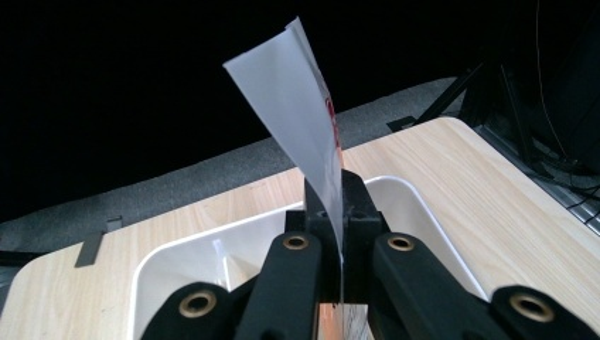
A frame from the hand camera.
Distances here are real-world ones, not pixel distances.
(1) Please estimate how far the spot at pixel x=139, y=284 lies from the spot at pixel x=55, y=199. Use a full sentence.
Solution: Taking depth into account, the spot at pixel x=139, y=284 and the spot at pixel x=55, y=199 are 122.1cm apart.
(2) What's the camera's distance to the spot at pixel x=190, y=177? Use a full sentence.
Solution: The camera sees the spot at pixel x=190, y=177 at a depth of 126.6cm.
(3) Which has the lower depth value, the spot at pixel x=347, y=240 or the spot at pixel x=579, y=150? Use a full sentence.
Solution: Of the spot at pixel x=347, y=240 and the spot at pixel x=579, y=150, the lower depth value goes to the spot at pixel x=347, y=240.
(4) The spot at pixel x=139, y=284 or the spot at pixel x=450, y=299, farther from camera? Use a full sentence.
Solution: For the spot at pixel x=139, y=284 versus the spot at pixel x=450, y=299, the deeper object is the spot at pixel x=139, y=284.
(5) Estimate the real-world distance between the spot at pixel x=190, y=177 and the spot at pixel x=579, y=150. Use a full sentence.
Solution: The direct distance between the spot at pixel x=190, y=177 and the spot at pixel x=579, y=150 works out to 142.0cm.
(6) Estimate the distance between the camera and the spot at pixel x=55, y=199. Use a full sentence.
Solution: From where the picture was taken, the spot at pixel x=55, y=199 is about 115.7cm away.
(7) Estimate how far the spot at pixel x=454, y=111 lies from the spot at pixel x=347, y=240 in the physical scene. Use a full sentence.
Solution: The real-world distance between the spot at pixel x=347, y=240 and the spot at pixel x=454, y=111 is approximately 141.5cm.
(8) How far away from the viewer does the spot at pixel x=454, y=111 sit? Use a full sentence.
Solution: From where the picture was taken, the spot at pixel x=454, y=111 is about 130.7cm away.
